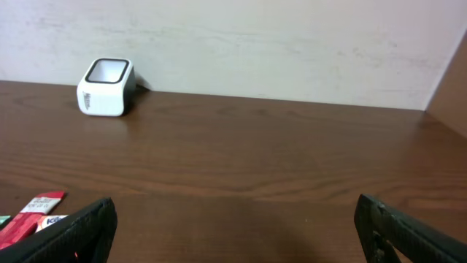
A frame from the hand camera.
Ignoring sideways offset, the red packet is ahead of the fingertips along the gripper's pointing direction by 108 mm.
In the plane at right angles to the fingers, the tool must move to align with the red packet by 223 mm left and 125 mm down.
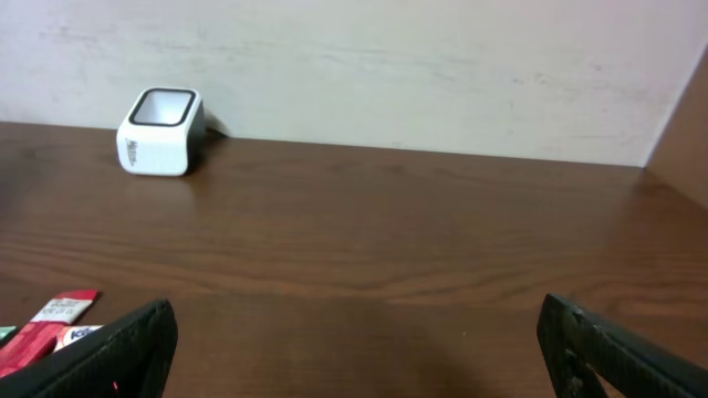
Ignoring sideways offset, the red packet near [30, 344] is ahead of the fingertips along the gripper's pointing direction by 110 mm.
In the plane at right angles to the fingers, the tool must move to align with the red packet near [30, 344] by 224 mm left and 125 mm down.
